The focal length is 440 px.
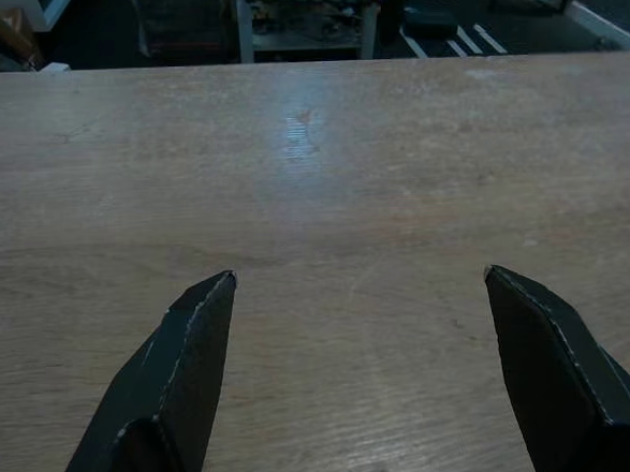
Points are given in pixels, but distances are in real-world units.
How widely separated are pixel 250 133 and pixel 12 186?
0.464 ft

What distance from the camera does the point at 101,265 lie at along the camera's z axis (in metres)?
0.221

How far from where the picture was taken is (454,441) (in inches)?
6.73

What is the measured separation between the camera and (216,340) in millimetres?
96

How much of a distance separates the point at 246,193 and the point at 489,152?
0.518ft

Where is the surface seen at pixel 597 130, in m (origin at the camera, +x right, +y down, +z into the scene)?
(0.196, -0.074, 0.300)

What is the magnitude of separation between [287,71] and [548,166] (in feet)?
0.657

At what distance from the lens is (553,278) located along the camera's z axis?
223 millimetres

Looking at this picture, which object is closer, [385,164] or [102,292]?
[102,292]

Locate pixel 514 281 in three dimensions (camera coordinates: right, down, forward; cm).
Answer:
(4.3, 1.0, 9.3)

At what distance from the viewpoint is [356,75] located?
1.108 feet

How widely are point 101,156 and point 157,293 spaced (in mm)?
116

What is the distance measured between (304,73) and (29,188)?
201 mm

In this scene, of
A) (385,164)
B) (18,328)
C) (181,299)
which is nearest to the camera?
(181,299)

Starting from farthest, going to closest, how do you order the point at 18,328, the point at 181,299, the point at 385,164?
1. the point at 385,164
2. the point at 18,328
3. the point at 181,299

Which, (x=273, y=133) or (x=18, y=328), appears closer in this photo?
(x=18, y=328)

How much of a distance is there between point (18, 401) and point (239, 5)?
4.633ft

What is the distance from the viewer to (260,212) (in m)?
0.249

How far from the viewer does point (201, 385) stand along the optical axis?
0.083 metres

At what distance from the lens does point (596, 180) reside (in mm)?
269

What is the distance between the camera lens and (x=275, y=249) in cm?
23.2

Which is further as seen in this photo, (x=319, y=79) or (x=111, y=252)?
(x=319, y=79)

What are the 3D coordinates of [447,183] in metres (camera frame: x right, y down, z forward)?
(0.080, -0.032, 0.266)
